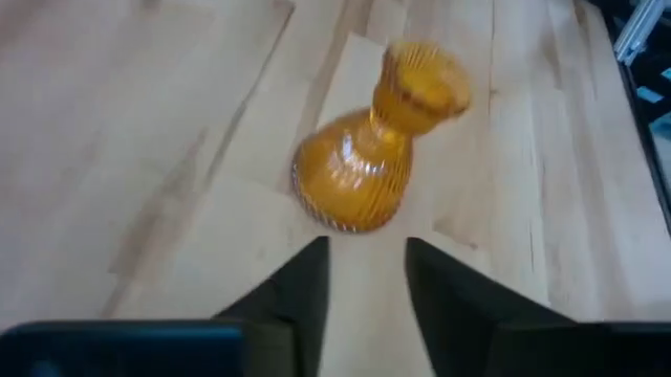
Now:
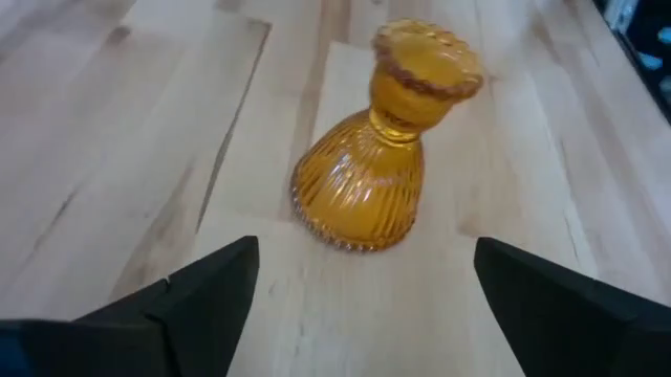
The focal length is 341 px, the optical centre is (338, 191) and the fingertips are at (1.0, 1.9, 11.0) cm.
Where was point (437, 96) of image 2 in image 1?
[428, 111]
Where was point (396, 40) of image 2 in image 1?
[401, 58]
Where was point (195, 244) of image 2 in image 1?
[204, 203]
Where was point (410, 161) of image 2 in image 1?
[399, 160]
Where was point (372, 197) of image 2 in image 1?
[362, 185]
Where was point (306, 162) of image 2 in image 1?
[309, 144]
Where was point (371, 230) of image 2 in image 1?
[356, 214]
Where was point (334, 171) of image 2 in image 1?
[332, 156]
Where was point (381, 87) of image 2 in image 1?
[382, 94]
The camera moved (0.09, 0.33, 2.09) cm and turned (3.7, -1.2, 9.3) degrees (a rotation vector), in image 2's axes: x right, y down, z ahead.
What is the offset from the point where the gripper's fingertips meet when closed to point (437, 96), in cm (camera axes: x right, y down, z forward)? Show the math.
Match in image 1: (428, 111)
Lens distortion: small
With the camera's turn undone = (428, 111) rotated by (-3.7, 1.2, -9.3) degrees = (422, 120)
Shift in y = 120 − 96 = 24 px
Pixels from centre = 120 − 191 = -71 px
Depth = (focal length × move down − pixels from centre × move ahead) / shift = (341 × 0.33 − (-71) × 2.09) / 24 = (112.53 − (-148.39)) / 24 = 260.92 / 24 = 10.9 cm
Right of the camera = (x − centre x) × depth / focal length = (437 − 338) × 10.9 / 341 = 3.2 cm
Down from the camera = (y − centre y) × depth / focal length = (96 − 191) × 10.9 / 341 = -3.0 cm
From the fingertips = (right, down, depth) − fingertips = (3.2, -3.0, 10.9) − (1.0, 1.9, 11.0) = (2.2, -4.9, -0.1) cm
Between the fingers? no
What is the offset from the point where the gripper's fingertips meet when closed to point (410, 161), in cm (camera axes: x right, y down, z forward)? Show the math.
Match in image 1: (399, 160)
Lens distortion: small, but the point shifts too little to triangulate reliably
Estimated depth ≈ 15.4 cm
Right of the camera = (x − centre x) × depth / focal length = (410 − 338) × 15.4 / 341 = 3.3 cm
Down from the camera = (y − centre y) × depth / focal length = (161 − 191) × 15.4 / 341 = -1.4 cm
From the fingertips = (right, down, depth) − fingertips = (3.3, -1.4, 15.4) − (1.0, 1.9, 11.0) = (2.3, -3.3, 4.4) cm
Between the fingers? no
